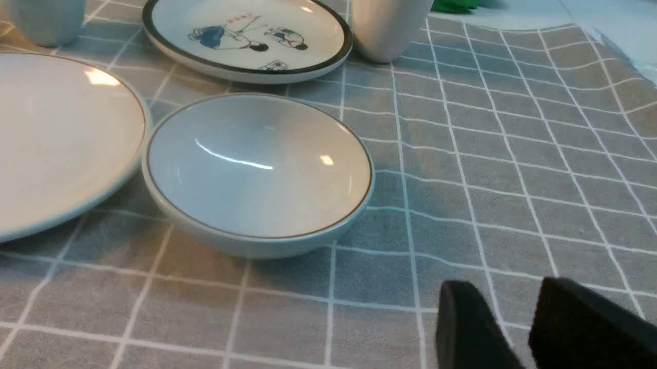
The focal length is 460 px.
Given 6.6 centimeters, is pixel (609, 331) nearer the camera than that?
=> no
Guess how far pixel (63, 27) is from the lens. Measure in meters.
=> It's about 0.373 meters away.
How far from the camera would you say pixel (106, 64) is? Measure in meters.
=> Somewhere near 0.374 meters.
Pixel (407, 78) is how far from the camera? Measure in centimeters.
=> 44.7 centimeters.
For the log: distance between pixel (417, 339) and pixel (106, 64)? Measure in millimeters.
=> Looks like 317 millimeters.
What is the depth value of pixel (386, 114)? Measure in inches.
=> Somewhere near 15.5 inches.
